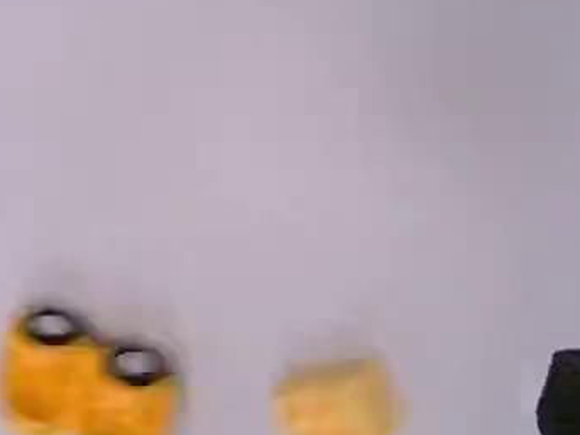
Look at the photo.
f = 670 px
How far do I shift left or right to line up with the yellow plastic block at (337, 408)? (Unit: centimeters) 4.7 cm to the right.
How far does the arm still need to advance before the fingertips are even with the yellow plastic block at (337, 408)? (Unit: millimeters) About 138 mm.
